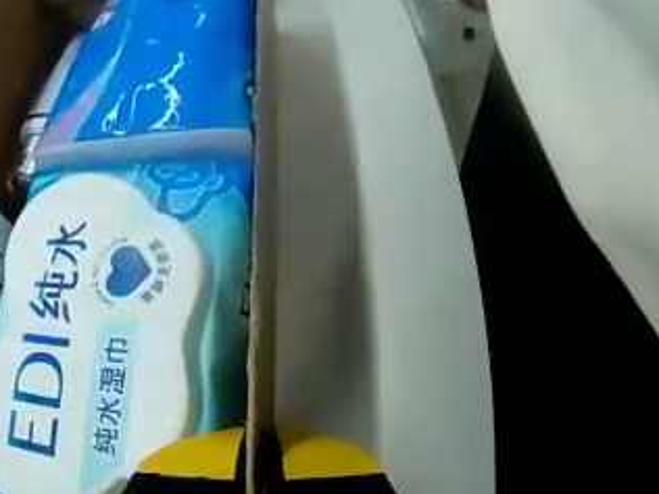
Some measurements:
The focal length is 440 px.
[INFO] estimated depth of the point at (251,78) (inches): 6
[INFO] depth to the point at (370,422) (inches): 7
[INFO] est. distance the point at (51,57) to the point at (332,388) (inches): 10
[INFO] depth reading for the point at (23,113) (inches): 8
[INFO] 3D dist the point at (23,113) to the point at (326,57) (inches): 7
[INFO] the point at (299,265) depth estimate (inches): 8
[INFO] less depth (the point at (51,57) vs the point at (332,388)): point at (332,388)
